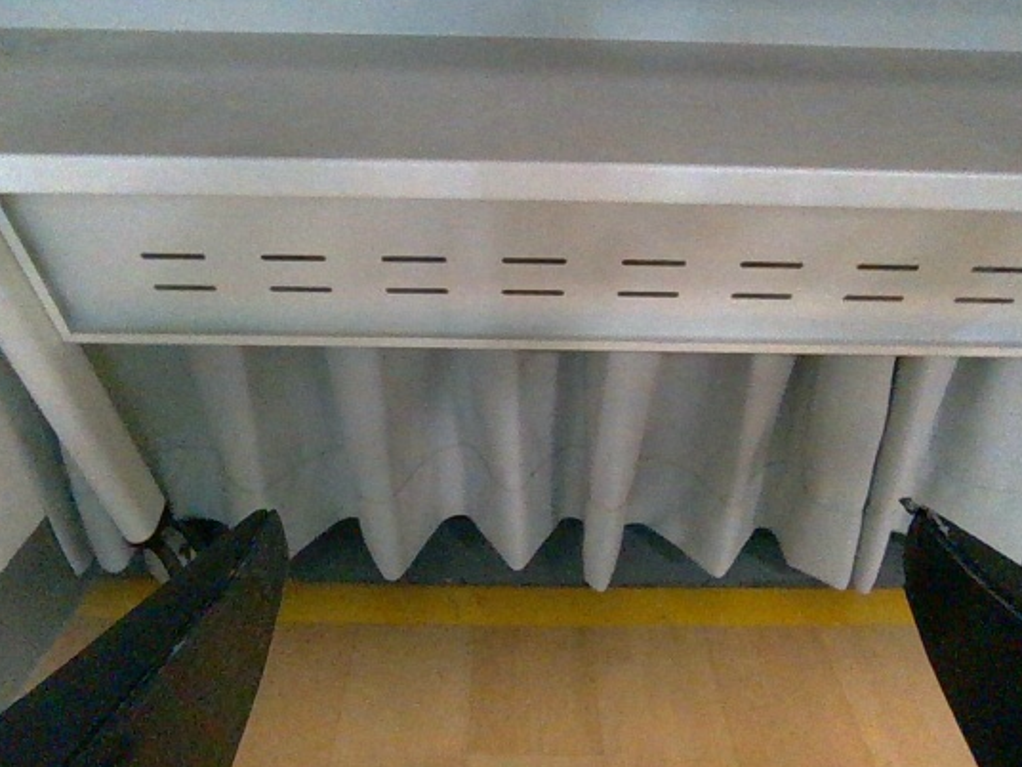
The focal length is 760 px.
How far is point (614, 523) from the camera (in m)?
0.750
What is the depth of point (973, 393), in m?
0.714
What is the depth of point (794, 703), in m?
0.715
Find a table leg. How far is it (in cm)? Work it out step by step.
Location: (52, 384)
Endpoints: (16, 372), (64, 341)
Span in pixels = √((64 − 16)² + (372 − 341)²) = 57 px
True span ≈ 4.2 cm
Distance = focal length × true span / span in pixels = 760 × 4.2 / 57 = 56.0 cm
